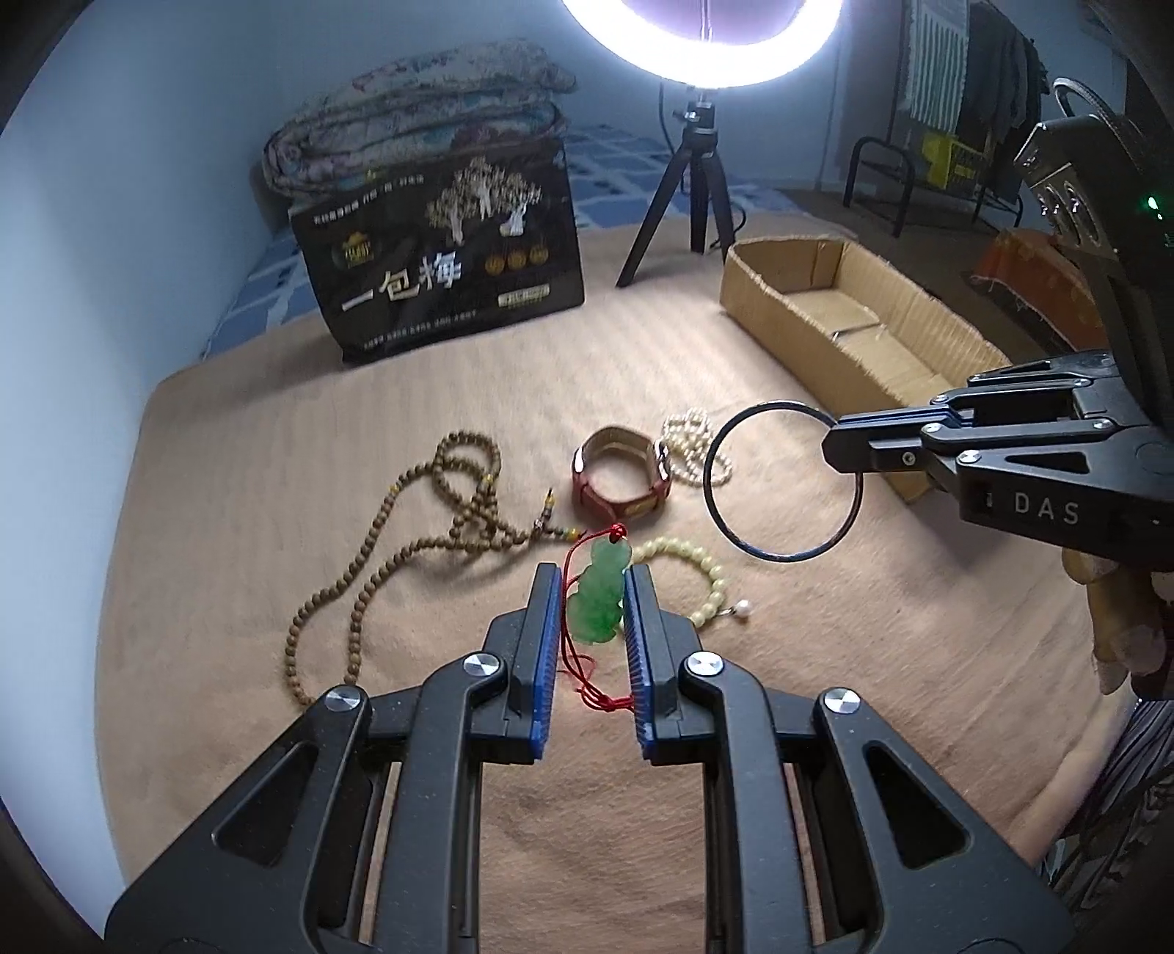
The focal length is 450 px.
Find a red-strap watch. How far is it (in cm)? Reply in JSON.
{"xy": [613, 439], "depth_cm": 28.9}
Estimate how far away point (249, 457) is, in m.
0.303
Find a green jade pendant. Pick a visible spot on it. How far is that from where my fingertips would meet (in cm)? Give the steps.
Where the fingertips would meet: at (587, 580), depth: about 13.1 cm
Green jade pendant: at (593, 607), depth: about 12.0 cm
Forward = object depth - fingertip depth = 12.0 - 13.1 = -1.1 cm
Right of the fingertips: about 0.2 cm
Down from the fingertips: about 0.5 cm
Distance = sqrt(forward^2 + right^2 + down^2) = sqrt((-1.1)^2 + 0.2^2 + 0.5^2) = 1.2 cm
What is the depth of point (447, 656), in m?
0.211
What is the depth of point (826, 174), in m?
1.666
